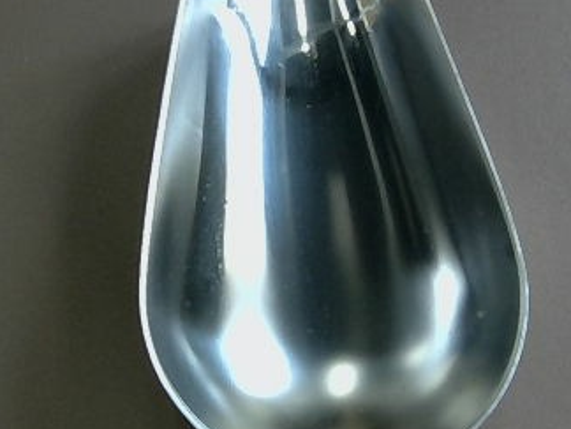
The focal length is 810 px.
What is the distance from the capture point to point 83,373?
0.240 metres

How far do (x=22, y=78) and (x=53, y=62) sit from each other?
0.011 m

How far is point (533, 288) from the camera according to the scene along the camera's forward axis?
0.784 feet

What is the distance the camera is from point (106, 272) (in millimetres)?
243

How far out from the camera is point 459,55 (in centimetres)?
24.8

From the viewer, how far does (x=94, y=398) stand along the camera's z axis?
0.783 feet

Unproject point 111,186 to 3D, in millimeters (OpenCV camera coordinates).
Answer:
(-53, -9, 246)

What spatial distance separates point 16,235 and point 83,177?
0.088 ft

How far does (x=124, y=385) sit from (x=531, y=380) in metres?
0.119

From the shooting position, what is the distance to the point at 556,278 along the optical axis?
0.785 ft

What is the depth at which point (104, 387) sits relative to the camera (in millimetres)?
239

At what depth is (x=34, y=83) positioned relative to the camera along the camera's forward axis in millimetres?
250

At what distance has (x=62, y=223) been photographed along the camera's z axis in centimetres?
24.5

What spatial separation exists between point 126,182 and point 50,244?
2.9 cm

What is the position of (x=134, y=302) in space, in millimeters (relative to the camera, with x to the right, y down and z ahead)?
(-45, 26, 242)

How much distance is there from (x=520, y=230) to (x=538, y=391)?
0.153ft

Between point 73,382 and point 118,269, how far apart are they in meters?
0.036

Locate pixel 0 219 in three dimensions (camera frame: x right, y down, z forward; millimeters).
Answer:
(-87, 2, 246)
